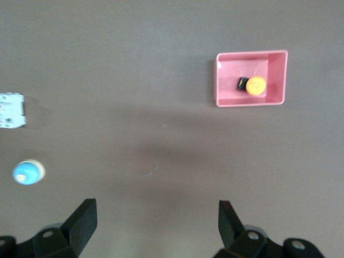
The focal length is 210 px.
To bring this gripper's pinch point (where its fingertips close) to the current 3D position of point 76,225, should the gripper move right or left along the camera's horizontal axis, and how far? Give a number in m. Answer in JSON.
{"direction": "left", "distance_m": 0.045}

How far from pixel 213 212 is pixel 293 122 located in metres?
0.319

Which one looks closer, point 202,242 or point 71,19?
point 71,19

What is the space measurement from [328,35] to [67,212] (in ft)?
2.621

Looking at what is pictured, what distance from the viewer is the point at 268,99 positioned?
0.485m

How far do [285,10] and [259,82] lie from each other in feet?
0.634

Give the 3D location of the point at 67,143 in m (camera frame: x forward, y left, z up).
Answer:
(0.532, 0.271, -0.034)

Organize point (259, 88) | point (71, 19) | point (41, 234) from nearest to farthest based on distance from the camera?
point (41, 234), point (259, 88), point (71, 19)

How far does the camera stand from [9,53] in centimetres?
48.0

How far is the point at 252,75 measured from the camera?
1.622ft

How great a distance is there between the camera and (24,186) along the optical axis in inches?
22.06

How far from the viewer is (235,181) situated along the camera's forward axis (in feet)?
1.830

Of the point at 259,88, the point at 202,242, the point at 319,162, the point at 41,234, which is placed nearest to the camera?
the point at 41,234

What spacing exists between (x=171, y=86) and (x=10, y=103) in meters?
0.370

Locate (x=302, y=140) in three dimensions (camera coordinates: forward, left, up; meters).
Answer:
(0.533, -0.333, -0.029)

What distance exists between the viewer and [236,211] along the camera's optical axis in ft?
1.898

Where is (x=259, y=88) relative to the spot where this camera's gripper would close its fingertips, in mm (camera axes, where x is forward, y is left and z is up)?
(258, -186, 144)

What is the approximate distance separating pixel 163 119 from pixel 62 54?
28.1cm

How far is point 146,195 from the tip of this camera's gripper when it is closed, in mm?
425

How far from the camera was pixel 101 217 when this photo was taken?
22.91 inches

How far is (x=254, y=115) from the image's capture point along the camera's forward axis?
517 mm

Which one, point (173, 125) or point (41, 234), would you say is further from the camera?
point (173, 125)

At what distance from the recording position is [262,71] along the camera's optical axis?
0.492 metres

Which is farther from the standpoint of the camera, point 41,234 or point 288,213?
point 288,213

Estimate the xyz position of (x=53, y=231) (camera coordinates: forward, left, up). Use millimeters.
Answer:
(108, 63, -54)

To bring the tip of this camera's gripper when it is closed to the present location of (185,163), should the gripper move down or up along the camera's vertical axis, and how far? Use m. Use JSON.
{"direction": "down", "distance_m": 0.027}

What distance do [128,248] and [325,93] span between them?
675 millimetres
